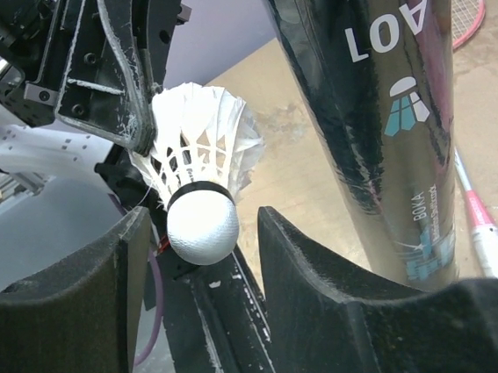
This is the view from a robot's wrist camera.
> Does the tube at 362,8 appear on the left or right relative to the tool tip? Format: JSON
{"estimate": "right"}
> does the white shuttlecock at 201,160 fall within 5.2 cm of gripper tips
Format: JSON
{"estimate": true}
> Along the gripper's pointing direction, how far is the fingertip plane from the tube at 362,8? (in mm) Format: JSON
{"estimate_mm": 37}
